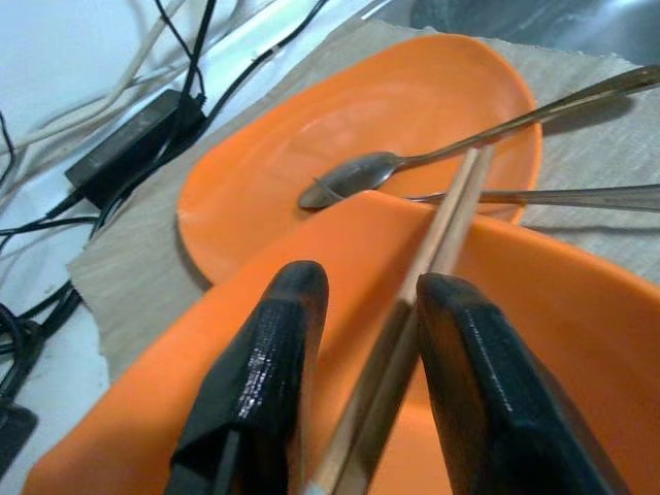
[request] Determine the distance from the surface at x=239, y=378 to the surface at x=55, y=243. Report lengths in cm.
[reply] approx 37.5 cm
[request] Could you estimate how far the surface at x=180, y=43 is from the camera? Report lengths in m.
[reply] That's 0.393 m.
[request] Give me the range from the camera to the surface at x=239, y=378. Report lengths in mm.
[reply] I'd say 61 mm.
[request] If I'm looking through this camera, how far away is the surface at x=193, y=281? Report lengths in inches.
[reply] That's 9.9 in.
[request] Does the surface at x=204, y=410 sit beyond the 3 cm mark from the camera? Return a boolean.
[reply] True
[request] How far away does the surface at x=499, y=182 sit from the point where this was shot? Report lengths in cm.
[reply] 20.1 cm or so.
